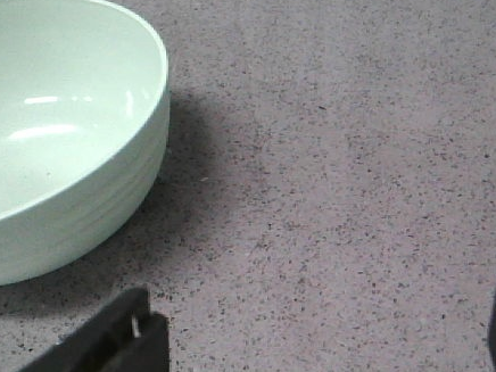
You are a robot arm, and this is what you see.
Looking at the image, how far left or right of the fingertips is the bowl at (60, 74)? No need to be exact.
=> About 0.18 m left, I think.
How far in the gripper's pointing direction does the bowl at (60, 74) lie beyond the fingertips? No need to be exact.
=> About 0.28 m, forward only.
